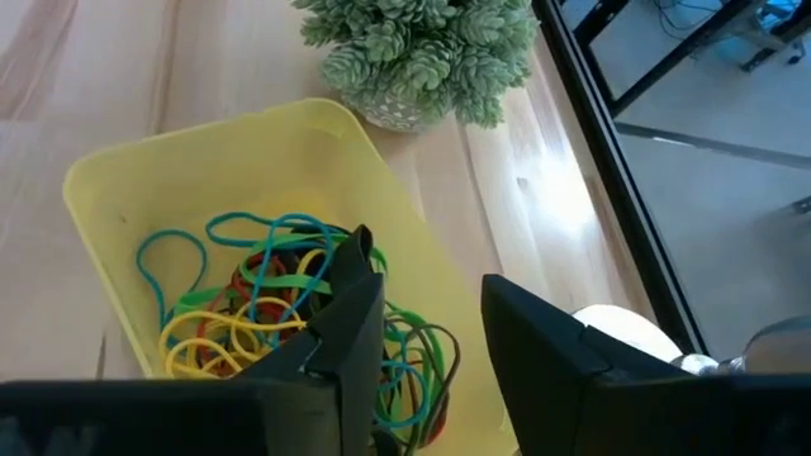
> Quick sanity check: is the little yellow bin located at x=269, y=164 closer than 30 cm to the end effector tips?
yes
